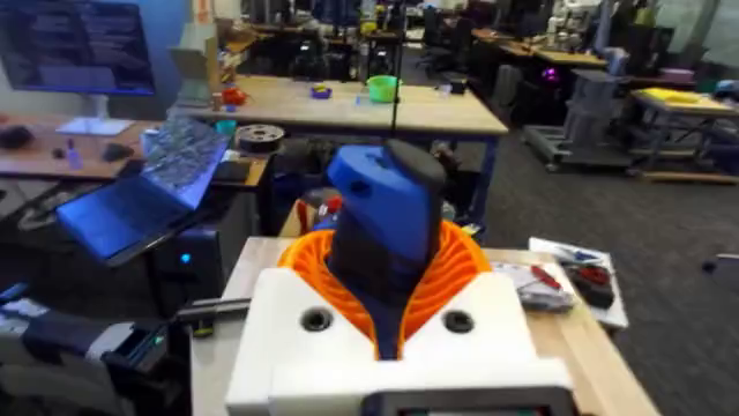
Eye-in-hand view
Next: the spot at pixel 207,258 or the spot at pixel 195,175, which is closer to the camera? Use a full sentence. Answer: Of the two, the spot at pixel 207,258 and the spot at pixel 195,175, the one nearest the camera is the spot at pixel 195,175.
Is the spot at pixel 27,132 in front of the spot at pixel 662,299, as seen from the camera? Write 1 for yes and 0 for no. Answer: 1
Please tell me the depth of the spot at pixel 409,59 as seen from the camera. [metres] Use a full sentence. Answer: The camera sees the spot at pixel 409,59 at a depth of 7.15 m.
What's the range from the camera to the spot at pixel 631,295, in metres? Use a full sentence. Answer: The spot at pixel 631,295 has a depth from the camera of 2.31 m.
dist the spot at pixel 207,258 to the spot at pixel 195,175, in metres? Use a full sentence. Answer: The distance separating the spot at pixel 207,258 and the spot at pixel 195,175 is roughly 0.48 m.
